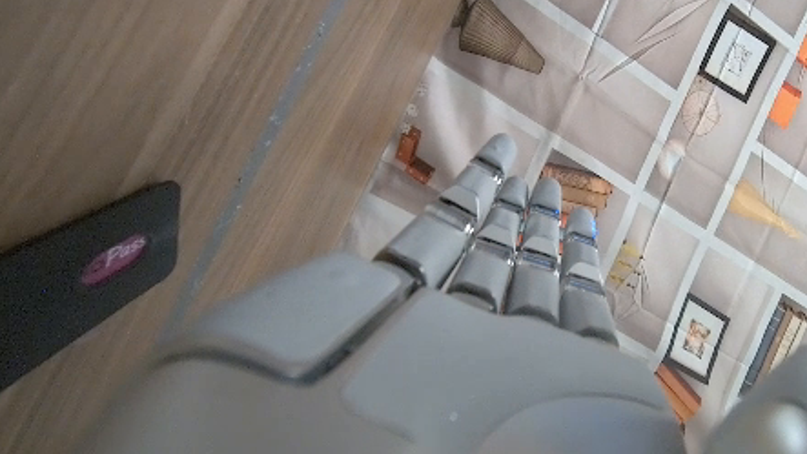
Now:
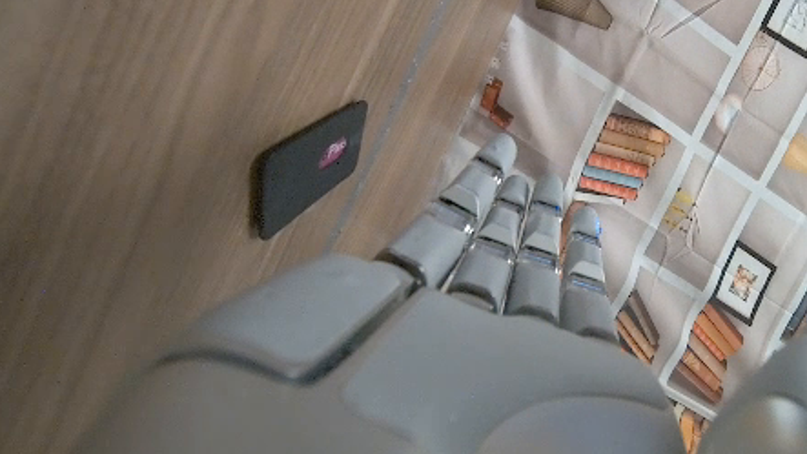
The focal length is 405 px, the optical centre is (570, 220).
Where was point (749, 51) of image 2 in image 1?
[689, 96]
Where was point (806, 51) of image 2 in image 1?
[744, 96]
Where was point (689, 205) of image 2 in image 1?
[636, 258]
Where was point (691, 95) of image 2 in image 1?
[632, 142]
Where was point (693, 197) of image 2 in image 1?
[639, 250]
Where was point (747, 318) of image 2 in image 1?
[703, 376]
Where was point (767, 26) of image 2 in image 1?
[705, 70]
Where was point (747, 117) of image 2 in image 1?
[691, 163]
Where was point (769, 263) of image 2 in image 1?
[722, 315]
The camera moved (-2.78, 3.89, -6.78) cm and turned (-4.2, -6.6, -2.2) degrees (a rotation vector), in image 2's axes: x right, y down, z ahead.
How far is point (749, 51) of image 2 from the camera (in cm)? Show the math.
Same point in image 1: (689, 96)
Lens distortion: small, but non-square pixels can throw off triangulation
Estimated depth: about 66.9 cm
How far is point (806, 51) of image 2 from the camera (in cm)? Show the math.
Same point in image 1: (744, 96)
Lens distortion: small, but non-square pixels can throw off triangulation
Estimated depth: about 67.7 cm
